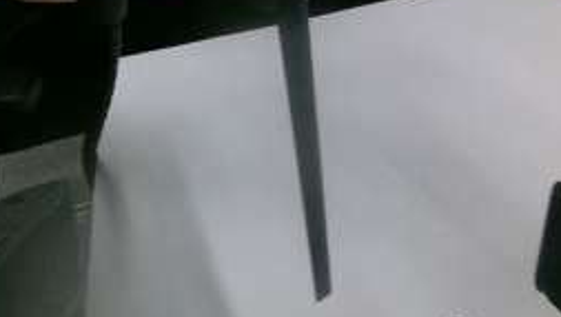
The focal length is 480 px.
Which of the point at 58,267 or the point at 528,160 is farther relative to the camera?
the point at 528,160

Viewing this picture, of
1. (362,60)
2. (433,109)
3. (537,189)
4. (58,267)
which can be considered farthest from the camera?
(362,60)

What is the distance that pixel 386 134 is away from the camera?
13.67 inches

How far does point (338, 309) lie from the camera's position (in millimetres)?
232

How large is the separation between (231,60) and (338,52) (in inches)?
4.20

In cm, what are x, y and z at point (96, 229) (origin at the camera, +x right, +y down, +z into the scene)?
(-11.7, 4.5, 30.1)

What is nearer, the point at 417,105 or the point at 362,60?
the point at 417,105

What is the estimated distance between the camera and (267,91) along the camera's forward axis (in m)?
0.424

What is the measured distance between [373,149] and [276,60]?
0.179 metres

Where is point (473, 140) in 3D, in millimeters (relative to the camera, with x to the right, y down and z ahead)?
(129, -12, 328)

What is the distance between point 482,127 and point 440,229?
109mm

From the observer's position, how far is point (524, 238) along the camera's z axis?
25.4 cm

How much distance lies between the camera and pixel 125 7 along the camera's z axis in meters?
0.224

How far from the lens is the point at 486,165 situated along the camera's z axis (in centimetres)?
30.5

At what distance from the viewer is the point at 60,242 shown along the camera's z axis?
0.250 ft

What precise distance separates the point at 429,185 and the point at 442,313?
9.3cm

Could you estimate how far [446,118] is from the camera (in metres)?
0.354

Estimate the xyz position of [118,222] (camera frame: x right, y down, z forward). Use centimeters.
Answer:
(-10.4, 4.1, 30.4)

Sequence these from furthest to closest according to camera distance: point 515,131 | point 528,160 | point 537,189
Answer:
point 515,131 → point 528,160 → point 537,189

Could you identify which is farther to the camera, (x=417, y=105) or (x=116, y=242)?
(x=417, y=105)

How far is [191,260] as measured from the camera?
0.885ft

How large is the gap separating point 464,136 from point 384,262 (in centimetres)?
12.8

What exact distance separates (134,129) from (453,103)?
0.255 metres
